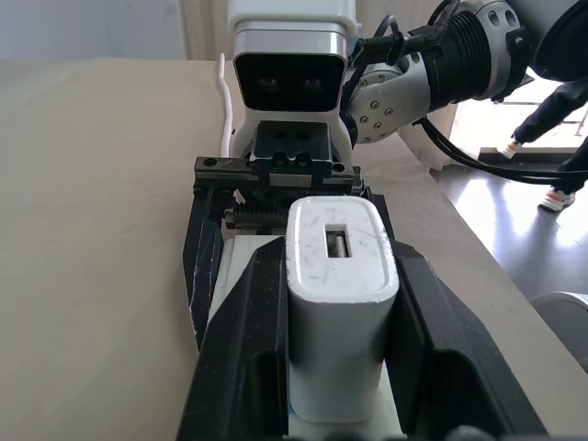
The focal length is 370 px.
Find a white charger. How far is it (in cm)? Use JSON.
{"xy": [337, 302], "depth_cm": 6.7}
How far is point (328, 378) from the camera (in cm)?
8.0
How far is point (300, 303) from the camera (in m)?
0.07
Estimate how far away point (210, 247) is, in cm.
14.1
